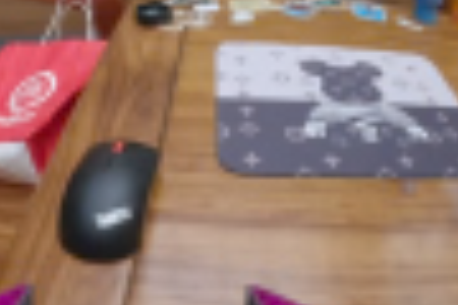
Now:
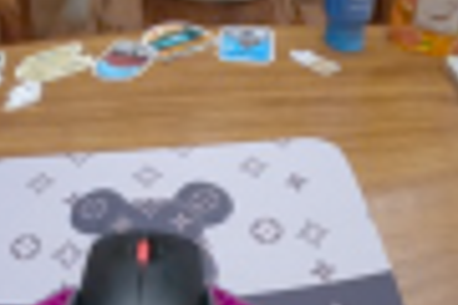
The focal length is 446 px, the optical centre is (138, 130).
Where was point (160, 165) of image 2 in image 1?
[340, 53]
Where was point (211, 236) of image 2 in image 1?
[376, 81]
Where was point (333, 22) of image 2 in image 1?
[419, 5]
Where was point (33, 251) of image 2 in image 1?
[287, 79]
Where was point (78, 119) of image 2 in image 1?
[284, 31]
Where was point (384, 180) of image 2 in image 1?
[455, 76]
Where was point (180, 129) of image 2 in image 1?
[345, 42]
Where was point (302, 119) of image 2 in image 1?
[408, 47]
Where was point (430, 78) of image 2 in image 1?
out of view
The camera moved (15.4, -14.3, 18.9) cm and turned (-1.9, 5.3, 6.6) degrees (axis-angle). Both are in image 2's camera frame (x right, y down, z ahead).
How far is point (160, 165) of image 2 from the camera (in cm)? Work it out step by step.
Same point in image 1: (340, 53)
Lens distortion: too large to triangulate
Depth by eye ≈ 27.4 cm
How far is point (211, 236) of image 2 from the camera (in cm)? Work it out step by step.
Same point in image 1: (376, 81)
Lens distortion: too large to triangulate
Depth by eye ≈ 22.8 cm
